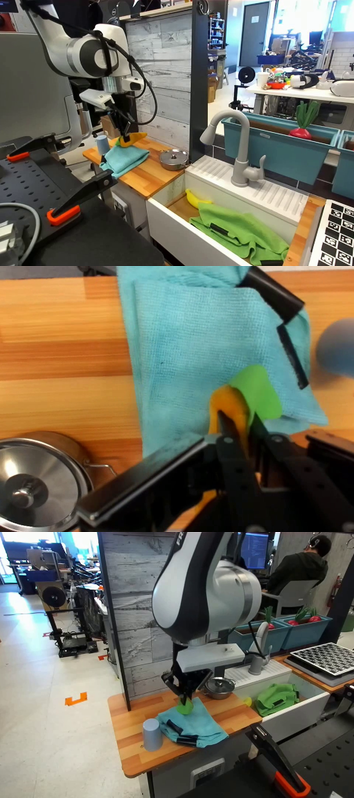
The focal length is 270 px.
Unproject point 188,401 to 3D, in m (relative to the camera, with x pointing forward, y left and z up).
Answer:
(0.224, -0.010, -0.002)

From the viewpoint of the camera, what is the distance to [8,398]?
239 millimetres

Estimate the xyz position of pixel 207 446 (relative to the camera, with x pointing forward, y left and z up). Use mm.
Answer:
(127, -15, -22)

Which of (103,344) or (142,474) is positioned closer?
(142,474)

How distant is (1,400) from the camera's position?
240 millimetres

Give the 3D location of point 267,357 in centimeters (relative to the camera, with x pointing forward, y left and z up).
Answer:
(20.2, -6.9, 3.2)

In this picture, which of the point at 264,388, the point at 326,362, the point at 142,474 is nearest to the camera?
the point at 142,474

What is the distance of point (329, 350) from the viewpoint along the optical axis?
0.663ft

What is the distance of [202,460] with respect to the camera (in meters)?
0.119

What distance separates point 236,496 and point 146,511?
0.029 metres

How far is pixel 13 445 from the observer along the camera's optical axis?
22.0 centimetres

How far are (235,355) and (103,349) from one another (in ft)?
0.347

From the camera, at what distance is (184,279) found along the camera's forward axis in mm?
203

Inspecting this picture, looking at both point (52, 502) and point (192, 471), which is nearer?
point (192, 471)

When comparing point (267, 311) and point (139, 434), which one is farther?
point (139, 434)

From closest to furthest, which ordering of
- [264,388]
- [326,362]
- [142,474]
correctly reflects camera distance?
1. [142,474]
2. [264,388]
3. [326,362]

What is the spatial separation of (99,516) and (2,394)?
0.660 feet

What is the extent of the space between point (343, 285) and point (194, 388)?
14.2cm

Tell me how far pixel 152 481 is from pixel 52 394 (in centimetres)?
17.2

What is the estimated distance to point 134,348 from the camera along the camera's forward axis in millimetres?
217

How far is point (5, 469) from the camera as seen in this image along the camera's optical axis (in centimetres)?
22.7

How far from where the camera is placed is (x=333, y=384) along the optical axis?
0.228m

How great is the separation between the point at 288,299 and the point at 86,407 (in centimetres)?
18.8
